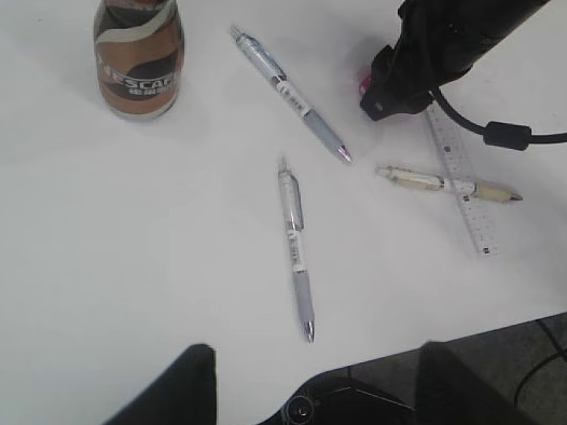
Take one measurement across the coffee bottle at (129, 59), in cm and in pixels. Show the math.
Actual span ~ 5.4 cm
Edge pixels: (96, 59), (182, 59)
Span in the image = 182 - 96 = 86 px
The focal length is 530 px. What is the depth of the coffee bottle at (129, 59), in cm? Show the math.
Depth = focal length * actual span / span in the image = 530 * 5.4 / 86 = 33.3 cm
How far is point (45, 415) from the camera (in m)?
0.346
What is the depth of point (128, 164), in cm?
39.7
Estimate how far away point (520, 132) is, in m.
0.361
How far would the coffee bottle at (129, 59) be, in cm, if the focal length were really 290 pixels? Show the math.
Depth = focal length * actual span / span in the image = 290 * 5.4 / 86 = 18.2 cm
